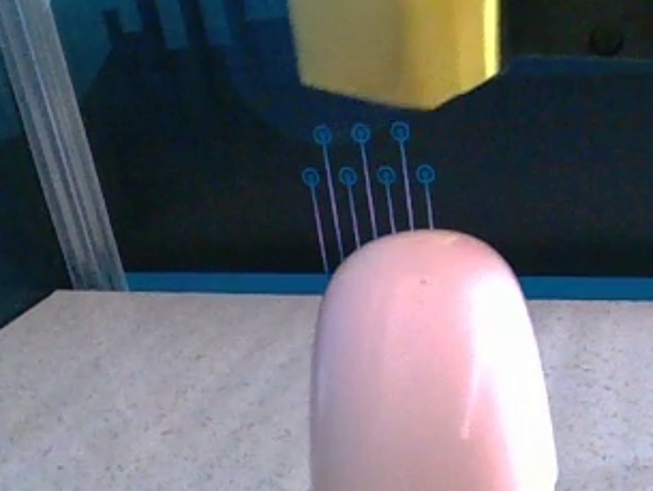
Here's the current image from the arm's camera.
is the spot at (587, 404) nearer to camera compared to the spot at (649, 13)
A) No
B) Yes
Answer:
A) No
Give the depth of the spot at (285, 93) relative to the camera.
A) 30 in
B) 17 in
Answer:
A) 30 in
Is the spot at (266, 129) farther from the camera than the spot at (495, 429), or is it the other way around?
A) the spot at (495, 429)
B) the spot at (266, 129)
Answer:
B) the spot at (266, 129)
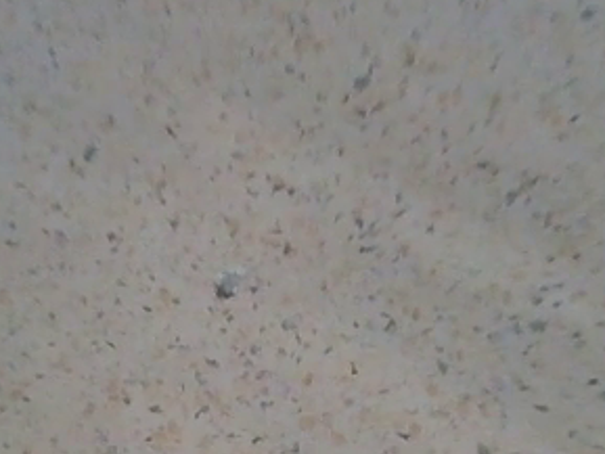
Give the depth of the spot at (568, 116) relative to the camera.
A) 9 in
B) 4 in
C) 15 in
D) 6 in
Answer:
A) 9 in
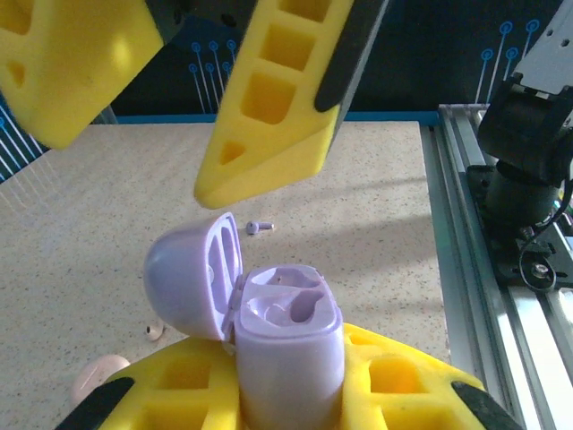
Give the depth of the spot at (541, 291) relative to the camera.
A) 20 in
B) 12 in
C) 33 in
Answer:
B) 12 in
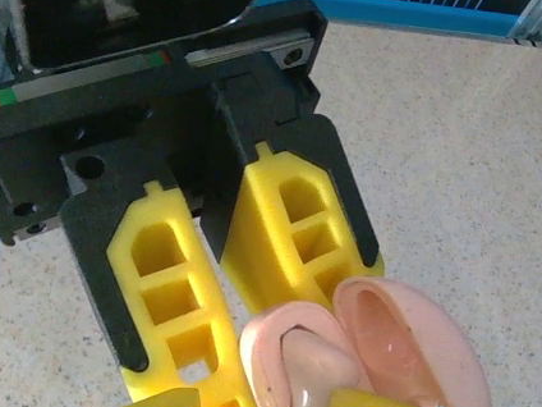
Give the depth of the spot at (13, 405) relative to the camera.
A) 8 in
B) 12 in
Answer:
B) 12 in
